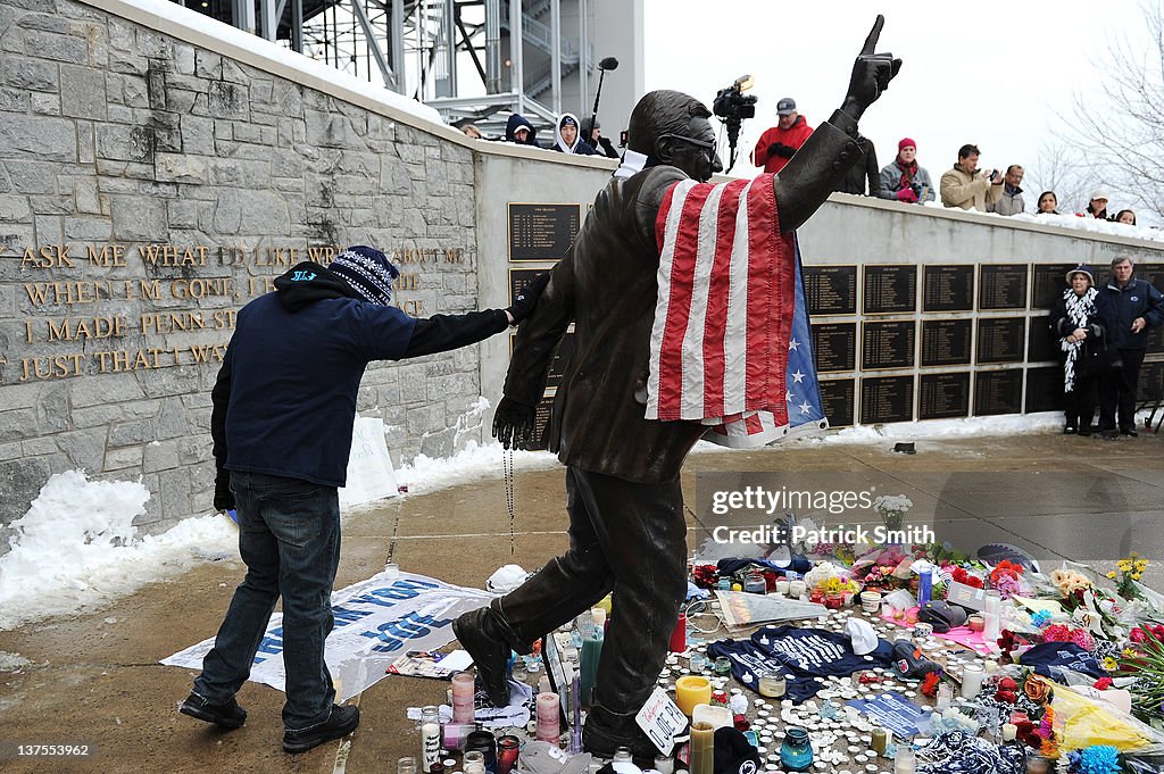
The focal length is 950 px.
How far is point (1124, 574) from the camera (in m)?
4.688
